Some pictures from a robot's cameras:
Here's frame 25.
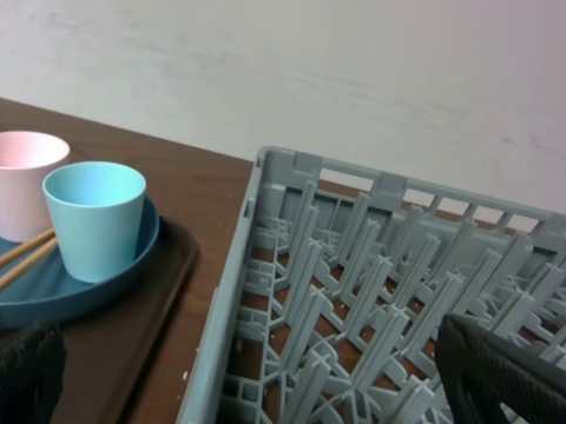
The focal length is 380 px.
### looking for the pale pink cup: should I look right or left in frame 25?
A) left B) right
A

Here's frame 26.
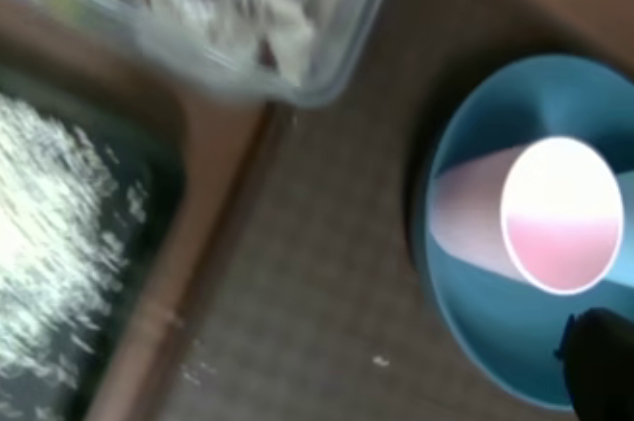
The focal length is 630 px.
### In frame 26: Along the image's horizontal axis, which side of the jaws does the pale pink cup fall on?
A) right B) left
A

